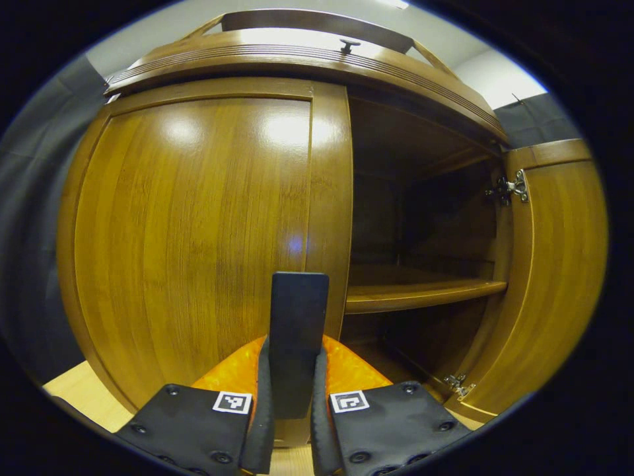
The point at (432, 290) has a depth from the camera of 207 mm.
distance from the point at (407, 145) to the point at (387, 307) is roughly 265 mm
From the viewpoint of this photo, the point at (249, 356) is 102 mm away.
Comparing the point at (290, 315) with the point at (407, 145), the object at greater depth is the point at (407, 145).
